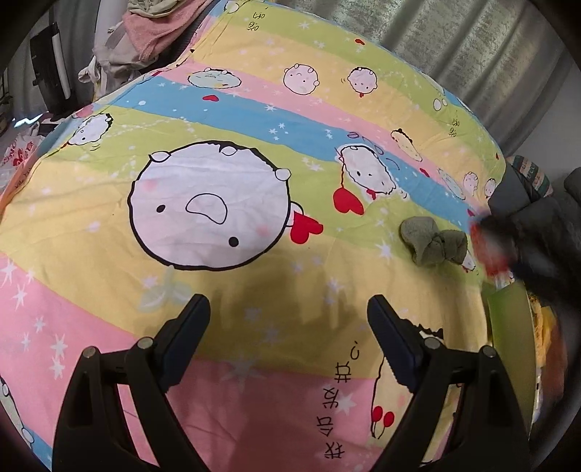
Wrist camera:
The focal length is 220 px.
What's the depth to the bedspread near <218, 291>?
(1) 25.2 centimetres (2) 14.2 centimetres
(2) 14.2 centimetres

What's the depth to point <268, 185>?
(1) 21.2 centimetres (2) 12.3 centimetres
(1) 21.2 centimetres

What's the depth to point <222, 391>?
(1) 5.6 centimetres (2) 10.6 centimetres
(2) 10.6 centimetres

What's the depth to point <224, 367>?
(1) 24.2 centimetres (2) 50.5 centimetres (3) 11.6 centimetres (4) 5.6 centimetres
(3) 11.6 centimetres

